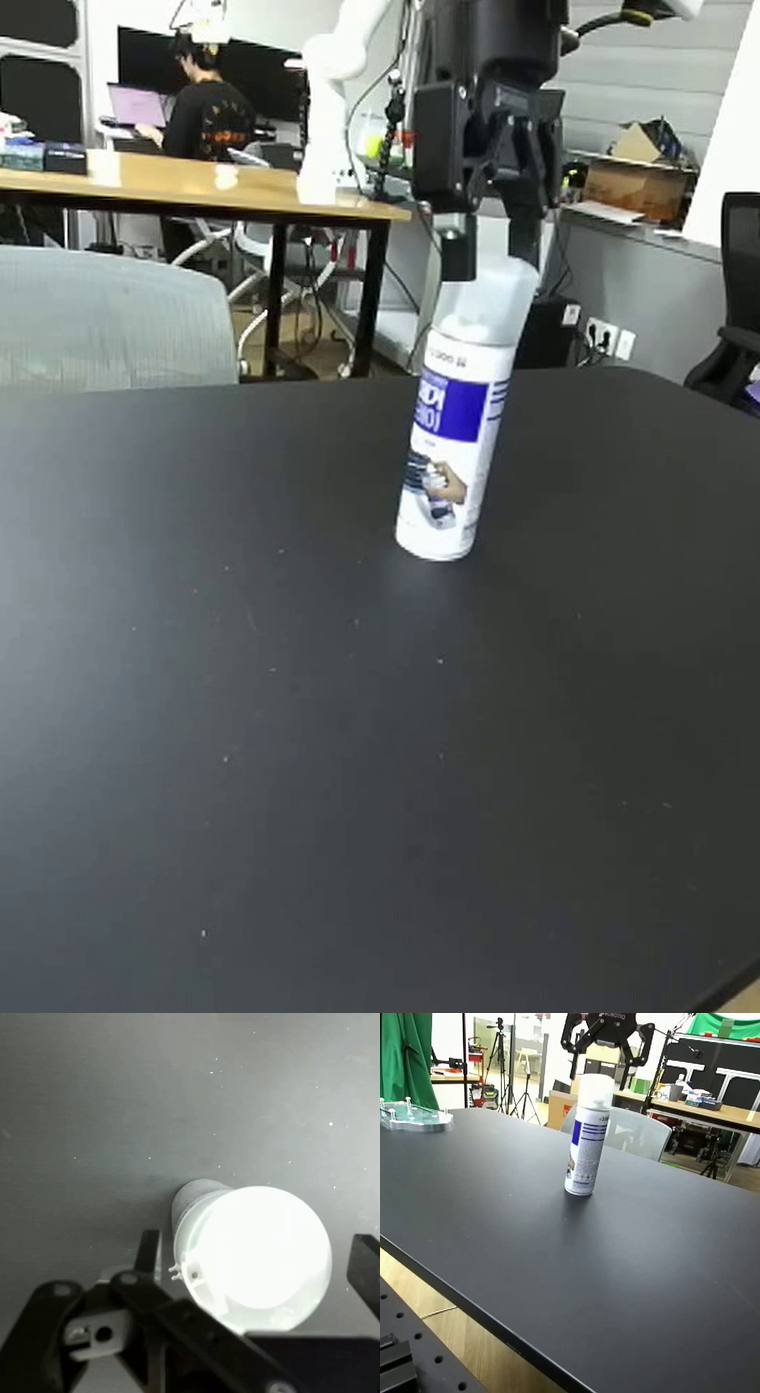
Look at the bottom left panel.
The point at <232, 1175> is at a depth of 36.8 centimeters.
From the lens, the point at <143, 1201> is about 36.5 centimeters away.
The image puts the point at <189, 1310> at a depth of 9.4 centimeters.
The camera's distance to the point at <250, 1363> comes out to 7.5 centimeters.
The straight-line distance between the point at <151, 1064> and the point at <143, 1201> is 12.5 centimeters.
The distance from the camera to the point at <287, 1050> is 35.7 centimeters.
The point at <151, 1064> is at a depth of 35.1 centimeters.
